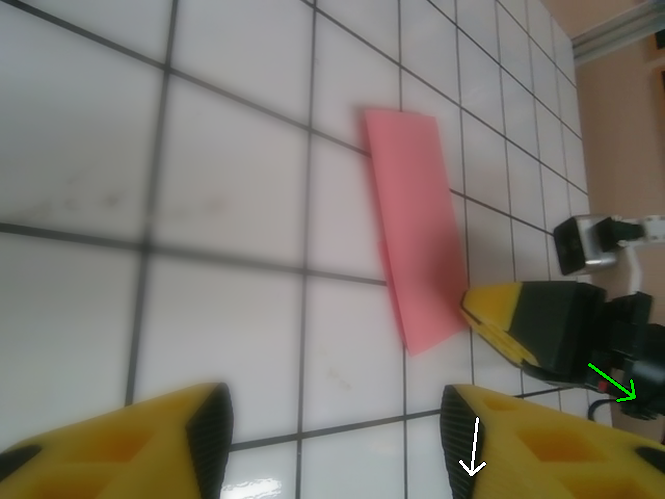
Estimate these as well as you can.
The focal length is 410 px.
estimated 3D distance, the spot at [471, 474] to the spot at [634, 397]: 0.254 m.
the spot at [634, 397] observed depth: 0.260 m.
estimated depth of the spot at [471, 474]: 0.076 m.
